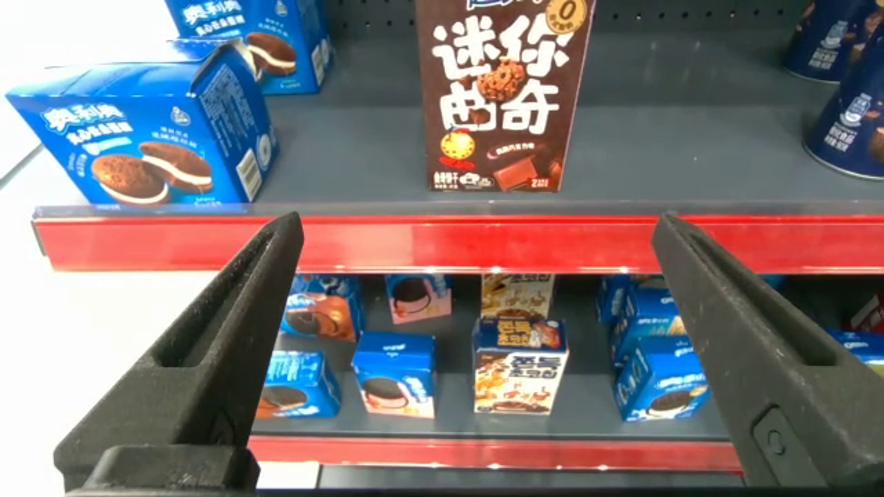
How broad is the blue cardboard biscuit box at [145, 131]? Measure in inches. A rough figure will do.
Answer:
About 3 inches.
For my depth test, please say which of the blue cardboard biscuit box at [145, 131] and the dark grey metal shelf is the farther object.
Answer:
The dark grey metal shelf.
